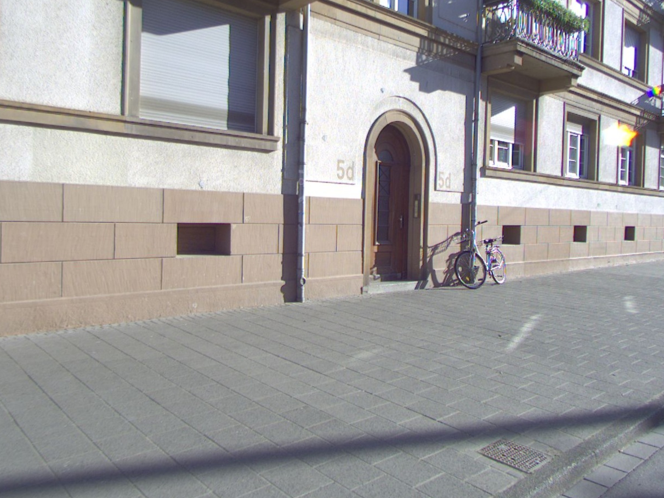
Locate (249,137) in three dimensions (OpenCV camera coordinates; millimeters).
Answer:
(-1138, -1479, 7375)

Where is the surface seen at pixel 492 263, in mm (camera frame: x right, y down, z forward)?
(3180, 263, 11232)

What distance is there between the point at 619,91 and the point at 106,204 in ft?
50.5

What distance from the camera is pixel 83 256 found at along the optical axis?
5968 millimetres

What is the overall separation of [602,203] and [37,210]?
14755 millimetres

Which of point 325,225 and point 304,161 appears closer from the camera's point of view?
point 304,161

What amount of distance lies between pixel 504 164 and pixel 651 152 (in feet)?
28.4

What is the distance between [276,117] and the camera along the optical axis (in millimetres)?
7685

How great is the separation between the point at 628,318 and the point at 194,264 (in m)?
6.08

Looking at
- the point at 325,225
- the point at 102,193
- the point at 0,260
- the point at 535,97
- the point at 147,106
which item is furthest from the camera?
the point at 535,97

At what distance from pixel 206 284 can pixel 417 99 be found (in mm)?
5256

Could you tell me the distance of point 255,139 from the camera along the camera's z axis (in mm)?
7429

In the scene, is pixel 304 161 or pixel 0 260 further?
pixel 304 161

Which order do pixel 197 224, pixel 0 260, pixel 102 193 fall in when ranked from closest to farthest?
pixel 0 260 → pixel 102 193 → pixel 197 224

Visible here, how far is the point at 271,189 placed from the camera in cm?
779

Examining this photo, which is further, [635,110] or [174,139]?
[635,110]

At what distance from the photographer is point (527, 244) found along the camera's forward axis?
13.0 m

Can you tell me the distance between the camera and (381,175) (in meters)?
9.93

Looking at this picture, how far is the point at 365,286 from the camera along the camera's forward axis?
9.21m

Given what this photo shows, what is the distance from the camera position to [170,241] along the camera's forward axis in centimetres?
667

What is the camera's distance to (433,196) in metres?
10.5

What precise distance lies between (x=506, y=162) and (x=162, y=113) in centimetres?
848

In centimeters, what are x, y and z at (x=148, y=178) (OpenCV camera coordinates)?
(-224, -82, 646)
